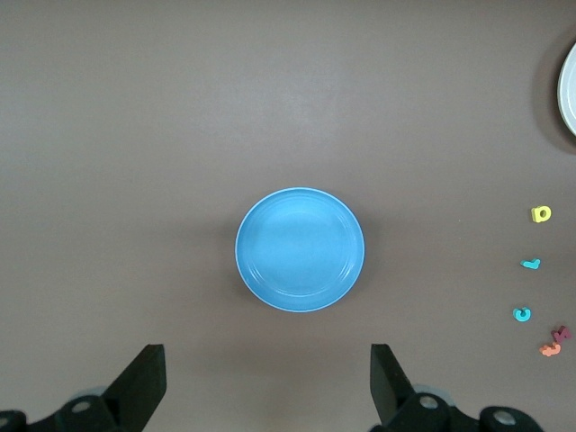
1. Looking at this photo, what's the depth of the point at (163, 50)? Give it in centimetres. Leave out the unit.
50.7
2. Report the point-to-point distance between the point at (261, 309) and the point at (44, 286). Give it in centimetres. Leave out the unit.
35.7
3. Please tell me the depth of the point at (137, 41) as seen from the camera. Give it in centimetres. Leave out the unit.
50.5
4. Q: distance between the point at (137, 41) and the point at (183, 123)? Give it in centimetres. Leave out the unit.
13.2
